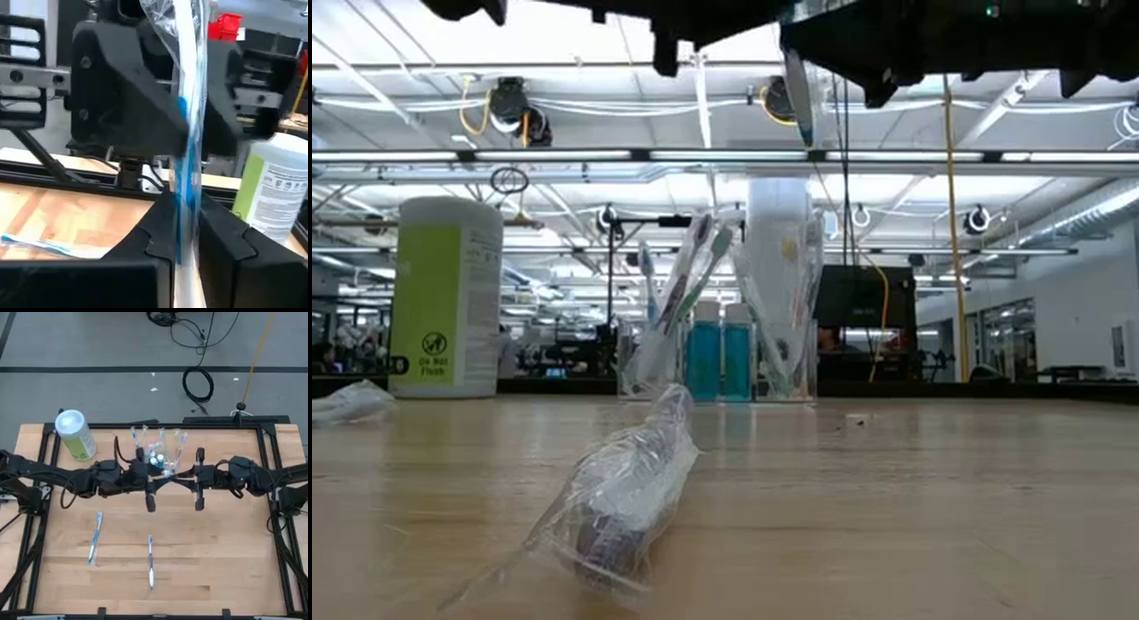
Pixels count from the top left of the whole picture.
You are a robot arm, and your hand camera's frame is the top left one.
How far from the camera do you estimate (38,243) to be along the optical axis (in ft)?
1.464

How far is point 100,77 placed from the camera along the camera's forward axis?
132 mm

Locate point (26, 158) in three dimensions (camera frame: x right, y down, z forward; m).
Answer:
(-0.319, 0.012, 0.695)

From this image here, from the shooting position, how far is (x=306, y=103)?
113.55 inches

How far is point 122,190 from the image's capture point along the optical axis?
2.034 ft

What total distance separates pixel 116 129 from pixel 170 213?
5.7cm

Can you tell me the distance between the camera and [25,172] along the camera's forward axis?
0.626 meters

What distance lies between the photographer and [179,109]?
0.097 meters

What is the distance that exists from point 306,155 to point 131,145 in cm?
40.5

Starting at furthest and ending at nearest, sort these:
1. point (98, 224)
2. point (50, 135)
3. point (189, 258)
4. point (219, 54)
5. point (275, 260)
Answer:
1. point (50, 135)
2. point (98, 224)
3. point (219, 54)
4. point (189, 258)
5. point (275, 260)

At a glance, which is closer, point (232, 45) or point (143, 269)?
point (143, 269)

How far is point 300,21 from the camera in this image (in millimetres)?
4715

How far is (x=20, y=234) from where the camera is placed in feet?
1.520

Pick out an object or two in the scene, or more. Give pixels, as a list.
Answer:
- clear wrapper (181,103)

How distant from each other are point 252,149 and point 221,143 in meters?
0.412

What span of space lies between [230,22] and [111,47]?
2.139 meters

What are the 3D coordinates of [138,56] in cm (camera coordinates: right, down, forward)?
(-0.7, -4.5, 12.9)
